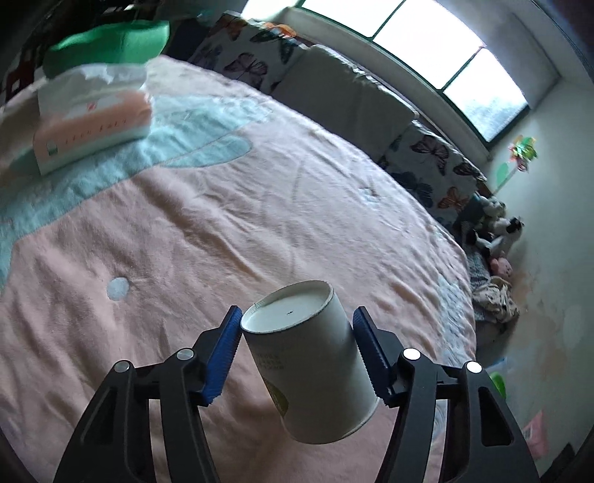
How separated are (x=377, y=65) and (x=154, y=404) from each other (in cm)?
195.2

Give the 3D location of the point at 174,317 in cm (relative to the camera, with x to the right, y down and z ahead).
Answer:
(-8.9, 4.7, 14.6)

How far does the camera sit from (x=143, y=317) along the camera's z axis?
134mm

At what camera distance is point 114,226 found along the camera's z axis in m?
0.154

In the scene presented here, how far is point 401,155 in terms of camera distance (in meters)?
0.908

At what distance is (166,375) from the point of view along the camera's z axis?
0.192 feet

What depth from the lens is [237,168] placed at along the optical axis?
252 mm

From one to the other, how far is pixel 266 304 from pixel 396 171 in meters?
1.036

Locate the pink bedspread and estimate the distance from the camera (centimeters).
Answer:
[222, 223], 20.6 centimeters

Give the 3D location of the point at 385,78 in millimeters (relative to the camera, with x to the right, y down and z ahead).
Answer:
(662, -1289, 1231)

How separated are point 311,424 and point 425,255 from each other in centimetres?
35.0

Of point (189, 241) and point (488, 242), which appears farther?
point (488, 242)

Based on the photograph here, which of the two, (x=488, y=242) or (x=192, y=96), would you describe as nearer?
(x=192, y=96)

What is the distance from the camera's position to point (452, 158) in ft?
2.805

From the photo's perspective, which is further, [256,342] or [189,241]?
[189,241]

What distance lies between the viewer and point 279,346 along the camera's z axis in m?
0.091

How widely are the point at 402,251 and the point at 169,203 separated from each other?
0.312 metres

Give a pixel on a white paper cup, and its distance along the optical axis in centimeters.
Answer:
[312,364], 9.1 centimeters

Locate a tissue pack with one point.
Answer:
(92, 122)

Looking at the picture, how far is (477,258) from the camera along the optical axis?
961 mm
